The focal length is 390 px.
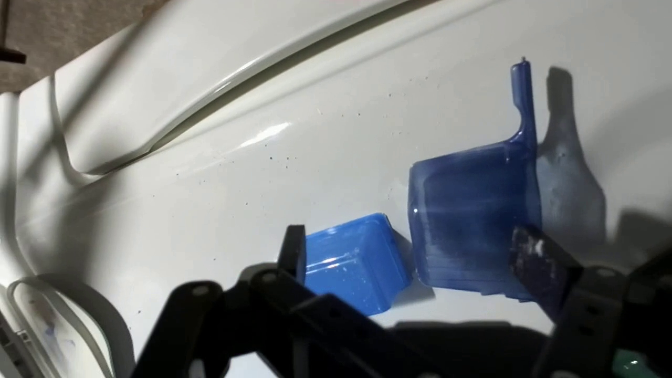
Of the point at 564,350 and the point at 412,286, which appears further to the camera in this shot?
the point at 412,286

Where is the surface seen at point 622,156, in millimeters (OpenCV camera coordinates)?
(168, -21, 228)

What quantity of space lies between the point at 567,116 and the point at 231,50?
237 mm

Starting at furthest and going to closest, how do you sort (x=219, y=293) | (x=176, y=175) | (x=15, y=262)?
(x=15, y=262)
(x=176, y=175)
(x=219, y=293)

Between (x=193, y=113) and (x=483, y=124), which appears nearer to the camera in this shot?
(x=483, y=124)

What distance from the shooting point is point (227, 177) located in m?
0.297

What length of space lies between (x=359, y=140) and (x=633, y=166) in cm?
16.6

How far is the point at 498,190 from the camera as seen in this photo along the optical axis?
18.8 centimetres

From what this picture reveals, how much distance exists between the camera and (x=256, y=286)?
0.364ft

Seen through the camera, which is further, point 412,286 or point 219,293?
point 412,286

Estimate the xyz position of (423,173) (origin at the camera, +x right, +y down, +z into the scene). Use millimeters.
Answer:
(45, -9, 203)

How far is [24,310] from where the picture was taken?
15.12 inches

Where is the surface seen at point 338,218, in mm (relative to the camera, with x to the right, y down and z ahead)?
(0, 20, 285)

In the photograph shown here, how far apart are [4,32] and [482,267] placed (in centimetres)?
183.1

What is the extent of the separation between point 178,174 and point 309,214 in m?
0.112

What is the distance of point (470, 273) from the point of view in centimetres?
20.8

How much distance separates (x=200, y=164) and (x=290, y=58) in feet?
0.351

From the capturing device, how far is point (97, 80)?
14.27 inches

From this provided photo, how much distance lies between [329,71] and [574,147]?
159 mm

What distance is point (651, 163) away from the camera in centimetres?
22.6

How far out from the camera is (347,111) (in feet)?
0.852

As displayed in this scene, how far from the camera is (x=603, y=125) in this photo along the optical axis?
0.226m

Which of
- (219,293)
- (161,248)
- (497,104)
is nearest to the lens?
(219,293)
